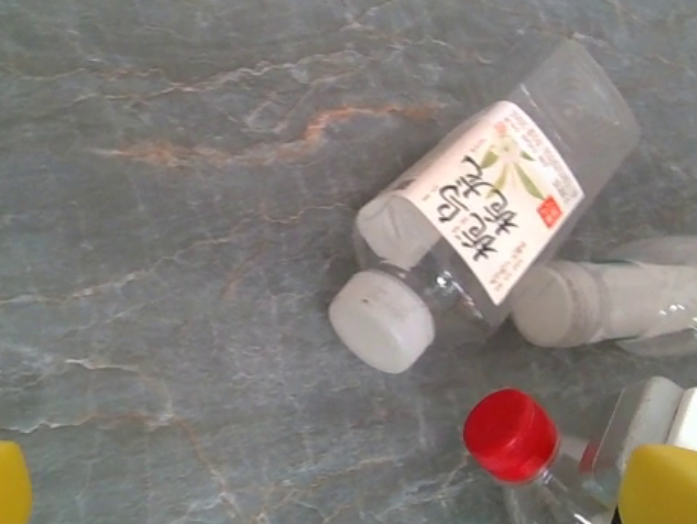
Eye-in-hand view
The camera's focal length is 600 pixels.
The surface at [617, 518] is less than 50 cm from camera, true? Yes.
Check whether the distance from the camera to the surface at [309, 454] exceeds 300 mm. No.
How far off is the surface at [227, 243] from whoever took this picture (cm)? 24.0
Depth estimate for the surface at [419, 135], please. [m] 0.305
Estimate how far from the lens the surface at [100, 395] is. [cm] 20.5
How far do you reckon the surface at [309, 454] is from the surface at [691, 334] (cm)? 19.8
